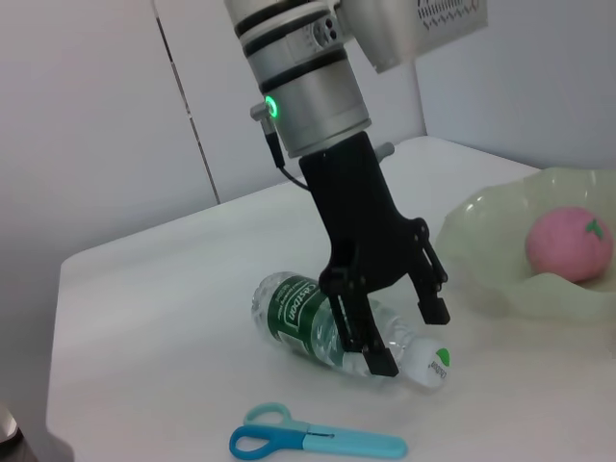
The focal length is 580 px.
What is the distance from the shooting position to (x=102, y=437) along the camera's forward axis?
0.455 meters

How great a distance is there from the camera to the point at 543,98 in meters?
0.692

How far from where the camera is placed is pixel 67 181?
826 millimetres

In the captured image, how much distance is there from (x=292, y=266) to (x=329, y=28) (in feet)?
1.136

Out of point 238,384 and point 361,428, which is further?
point 238,384

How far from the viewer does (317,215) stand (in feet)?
2.503

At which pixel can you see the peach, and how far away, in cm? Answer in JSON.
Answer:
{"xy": [568, 243], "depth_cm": 46.7}

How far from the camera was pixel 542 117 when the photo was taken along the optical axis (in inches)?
27.79

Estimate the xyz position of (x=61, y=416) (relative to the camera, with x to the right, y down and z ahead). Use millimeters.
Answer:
(-212, 154, 492)

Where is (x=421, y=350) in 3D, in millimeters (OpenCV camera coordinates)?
(72, 80, 394)

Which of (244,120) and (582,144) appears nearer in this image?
(582,144)

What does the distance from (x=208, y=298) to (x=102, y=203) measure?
0.323m

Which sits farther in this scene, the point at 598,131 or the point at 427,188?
the point at 427,188

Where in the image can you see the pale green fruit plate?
[500, 279]

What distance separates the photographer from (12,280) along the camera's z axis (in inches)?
32.92

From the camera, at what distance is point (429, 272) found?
389 millimetres

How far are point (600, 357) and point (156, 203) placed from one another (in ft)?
2.160

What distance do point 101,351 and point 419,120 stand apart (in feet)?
2.045

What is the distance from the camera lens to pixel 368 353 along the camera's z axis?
373mm
